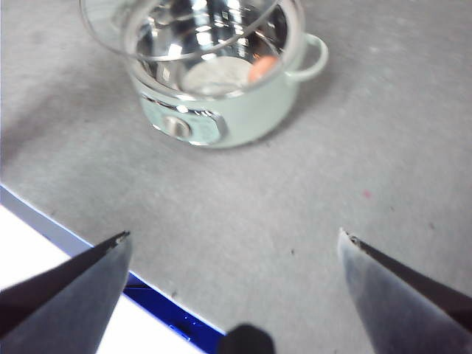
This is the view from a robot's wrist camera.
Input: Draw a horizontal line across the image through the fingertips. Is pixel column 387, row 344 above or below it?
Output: In the image, pixel column 387, row 344 is below the fingertips.
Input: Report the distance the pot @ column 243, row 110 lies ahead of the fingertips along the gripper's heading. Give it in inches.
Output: Roughly 11.6 in ahead of the tips.
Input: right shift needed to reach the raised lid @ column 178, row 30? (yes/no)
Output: no
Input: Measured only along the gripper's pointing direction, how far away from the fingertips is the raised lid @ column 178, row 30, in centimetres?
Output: Around 42.5 cm to go.
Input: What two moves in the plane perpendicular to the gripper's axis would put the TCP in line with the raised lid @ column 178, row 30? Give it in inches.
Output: Go 3.7 in to the left and 3.7 in up.
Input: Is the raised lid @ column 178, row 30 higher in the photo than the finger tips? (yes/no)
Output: Yes.
